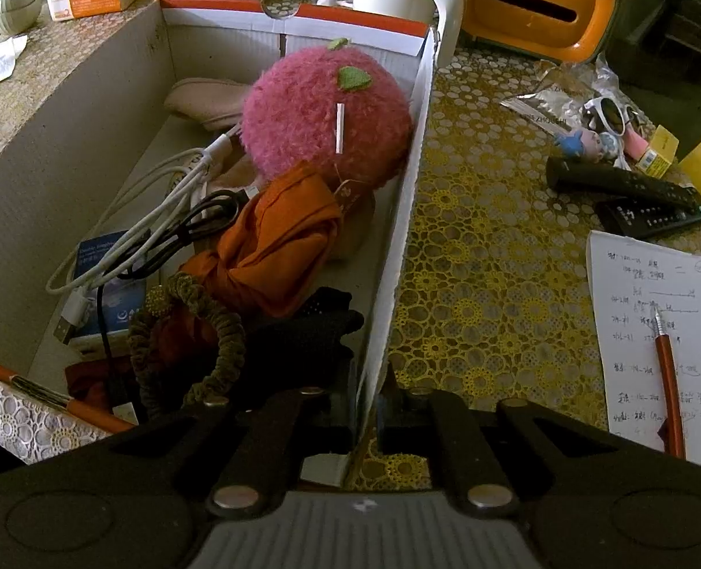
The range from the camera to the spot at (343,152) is 20.9 centimetres.
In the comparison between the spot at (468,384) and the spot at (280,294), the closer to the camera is the spot at (280,294).
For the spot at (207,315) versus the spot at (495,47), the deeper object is the spot at (495,47).
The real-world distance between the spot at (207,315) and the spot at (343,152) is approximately 10.3 centimetres.
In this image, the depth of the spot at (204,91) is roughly 28.2 centimetres.
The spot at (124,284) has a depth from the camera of 21.3 centimetres.
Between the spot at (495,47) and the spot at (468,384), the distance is 42.5 centimetres.
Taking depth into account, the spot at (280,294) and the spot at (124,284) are 9.0 centimetres apart.
